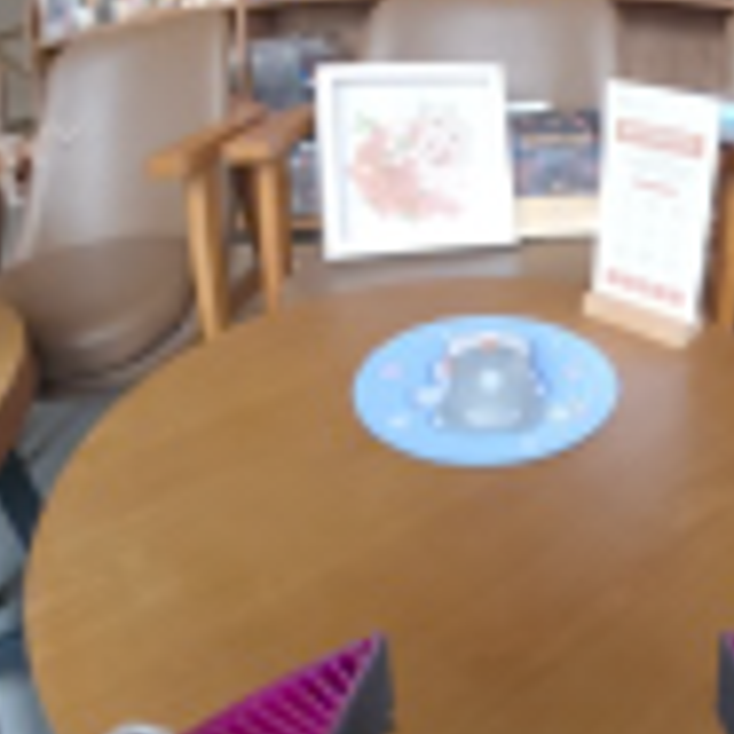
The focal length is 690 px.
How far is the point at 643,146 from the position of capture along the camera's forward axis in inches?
20.13

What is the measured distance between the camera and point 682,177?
495mm

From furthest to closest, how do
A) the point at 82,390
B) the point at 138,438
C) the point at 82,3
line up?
1. the point at 82,3
2. the point at 82,390
3. the point at 138,438

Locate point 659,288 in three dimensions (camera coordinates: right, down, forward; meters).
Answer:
(0.247, -0.070, 0.553)

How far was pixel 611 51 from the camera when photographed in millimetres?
1041

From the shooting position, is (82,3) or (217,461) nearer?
(217,461)

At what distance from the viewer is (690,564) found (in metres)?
0.349

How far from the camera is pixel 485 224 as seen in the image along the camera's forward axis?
101.2 centimetres

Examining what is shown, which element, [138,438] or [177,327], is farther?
[177,327]

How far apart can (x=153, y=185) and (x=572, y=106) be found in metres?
0.767

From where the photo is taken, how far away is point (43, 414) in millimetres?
1507

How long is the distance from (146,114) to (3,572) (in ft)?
2.887

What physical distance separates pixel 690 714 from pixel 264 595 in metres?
0.233

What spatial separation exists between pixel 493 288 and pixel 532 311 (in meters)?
0.060

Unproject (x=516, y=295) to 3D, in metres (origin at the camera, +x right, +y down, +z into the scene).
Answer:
(0.142, -0.069, 0.650)

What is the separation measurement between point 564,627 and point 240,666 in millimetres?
170

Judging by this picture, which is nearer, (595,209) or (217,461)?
(217,461)

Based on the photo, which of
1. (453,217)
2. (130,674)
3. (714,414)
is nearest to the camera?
(130,674)

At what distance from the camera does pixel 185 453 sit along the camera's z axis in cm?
48.9

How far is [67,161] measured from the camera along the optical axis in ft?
4.073

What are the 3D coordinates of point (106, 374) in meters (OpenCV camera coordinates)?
(-0.376, 0.009, 0.932)

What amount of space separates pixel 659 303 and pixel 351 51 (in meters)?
1.887

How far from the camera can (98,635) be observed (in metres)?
0.353
